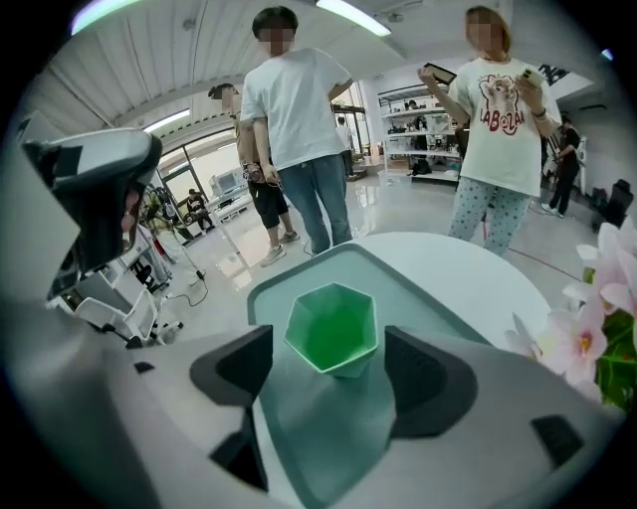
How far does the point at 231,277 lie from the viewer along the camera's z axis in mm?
1552

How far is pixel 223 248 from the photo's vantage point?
2266 mm

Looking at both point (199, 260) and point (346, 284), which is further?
point (199, 260)

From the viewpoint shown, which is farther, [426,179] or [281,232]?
[426,179]

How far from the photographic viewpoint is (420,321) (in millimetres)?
160

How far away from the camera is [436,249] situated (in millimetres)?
257

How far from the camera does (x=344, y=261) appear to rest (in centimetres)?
28.9

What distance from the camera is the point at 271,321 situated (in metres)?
0.213

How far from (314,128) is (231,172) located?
1.603m

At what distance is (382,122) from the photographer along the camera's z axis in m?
2.317

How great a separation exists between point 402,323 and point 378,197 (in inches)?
98.67

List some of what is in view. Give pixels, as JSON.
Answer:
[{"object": "grey-green tray", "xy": [324, 426]}, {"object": "green cup", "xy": [331, 339]}]

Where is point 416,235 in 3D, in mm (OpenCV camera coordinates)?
(214, -39, 307)

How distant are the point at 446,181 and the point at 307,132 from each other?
10.546 feet

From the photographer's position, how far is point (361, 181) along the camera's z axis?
3269 millimetres

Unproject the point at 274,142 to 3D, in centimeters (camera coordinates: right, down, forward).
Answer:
(-22.4, -51.6, 59.7)

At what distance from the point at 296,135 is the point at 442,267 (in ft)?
2.338

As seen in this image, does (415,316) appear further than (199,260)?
No
